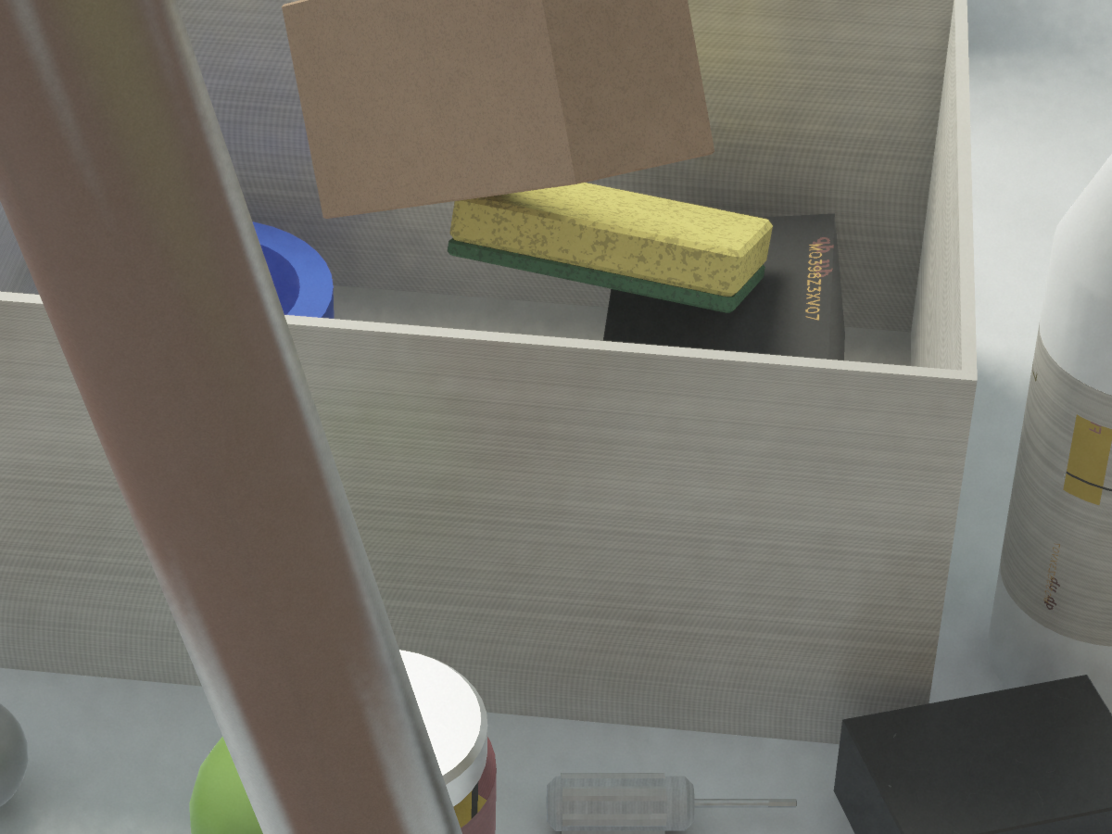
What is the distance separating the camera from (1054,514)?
0.970 m

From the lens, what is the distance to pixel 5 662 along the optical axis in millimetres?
1024

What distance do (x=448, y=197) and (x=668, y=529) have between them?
0.148m

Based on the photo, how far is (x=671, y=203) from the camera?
43.46 inches

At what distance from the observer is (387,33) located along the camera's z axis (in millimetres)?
1000

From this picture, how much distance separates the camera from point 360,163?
103.1 centimetres

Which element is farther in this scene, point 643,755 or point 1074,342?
point 643,755

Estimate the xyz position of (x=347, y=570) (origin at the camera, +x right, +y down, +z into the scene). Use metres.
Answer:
(-0.047, 0.035, 0.624)

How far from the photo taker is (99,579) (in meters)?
0.993

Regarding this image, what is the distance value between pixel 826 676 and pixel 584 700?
0.089 m

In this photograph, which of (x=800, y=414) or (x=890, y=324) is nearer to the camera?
(x=800, y=414)

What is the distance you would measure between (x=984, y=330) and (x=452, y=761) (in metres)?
0.489

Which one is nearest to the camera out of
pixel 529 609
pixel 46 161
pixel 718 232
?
pixel 46 161

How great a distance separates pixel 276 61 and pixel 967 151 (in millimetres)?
307

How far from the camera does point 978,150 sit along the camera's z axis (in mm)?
1325

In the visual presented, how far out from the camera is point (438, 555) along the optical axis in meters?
0.969

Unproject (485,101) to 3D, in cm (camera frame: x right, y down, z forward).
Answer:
(-2.5, -11.1, 96.6)
